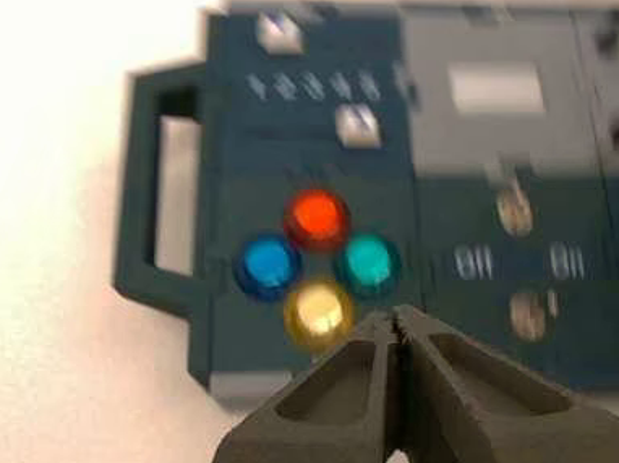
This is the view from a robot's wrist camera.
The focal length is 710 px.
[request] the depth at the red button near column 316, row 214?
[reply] about 0.334 meters
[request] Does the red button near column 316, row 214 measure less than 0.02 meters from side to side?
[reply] no
